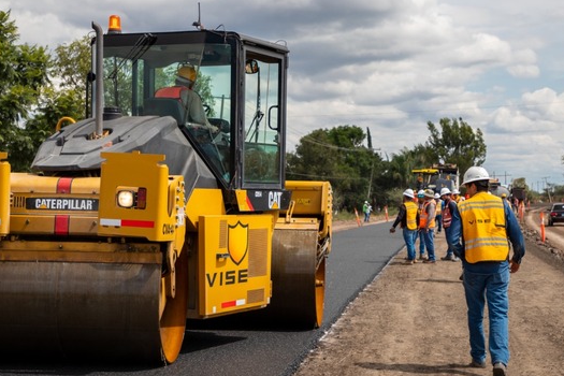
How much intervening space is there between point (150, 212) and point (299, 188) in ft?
15.1

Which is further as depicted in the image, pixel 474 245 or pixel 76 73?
pixel 76 73

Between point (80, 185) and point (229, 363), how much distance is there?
200 centimetres

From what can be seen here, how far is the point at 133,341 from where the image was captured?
6.64 metres

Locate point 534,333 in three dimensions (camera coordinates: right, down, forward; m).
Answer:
(2.77, 1.60, 9.55)

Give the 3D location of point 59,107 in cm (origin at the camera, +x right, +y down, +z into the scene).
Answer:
(-478, -172, 1873)

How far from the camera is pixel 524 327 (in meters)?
10.1

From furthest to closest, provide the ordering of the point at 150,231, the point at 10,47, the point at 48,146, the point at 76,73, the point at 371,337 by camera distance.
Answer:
the point at 76,73 > the point at 10,47 > the point at 371,337 > the point at 48,146 > the point at 150,231

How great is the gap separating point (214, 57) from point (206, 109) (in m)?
0.51

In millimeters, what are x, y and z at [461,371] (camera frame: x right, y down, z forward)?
(1507, 1538, 7309)

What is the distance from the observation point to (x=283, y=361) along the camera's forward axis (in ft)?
24.9

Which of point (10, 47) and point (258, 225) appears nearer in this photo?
point (258, 225)

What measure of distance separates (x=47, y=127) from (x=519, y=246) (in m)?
13.3

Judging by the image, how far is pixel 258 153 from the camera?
28.7ft

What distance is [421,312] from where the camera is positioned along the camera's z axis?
37.3ft

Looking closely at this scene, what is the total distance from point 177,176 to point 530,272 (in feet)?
43.1

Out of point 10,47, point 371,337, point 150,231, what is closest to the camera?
point 150,231

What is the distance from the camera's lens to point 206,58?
8.35 meters

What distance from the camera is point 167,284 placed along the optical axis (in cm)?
688

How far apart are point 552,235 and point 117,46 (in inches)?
1281

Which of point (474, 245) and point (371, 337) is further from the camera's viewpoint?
point (371, 337)

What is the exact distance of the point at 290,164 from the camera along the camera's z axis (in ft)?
254

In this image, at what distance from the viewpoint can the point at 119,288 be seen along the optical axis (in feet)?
21.4
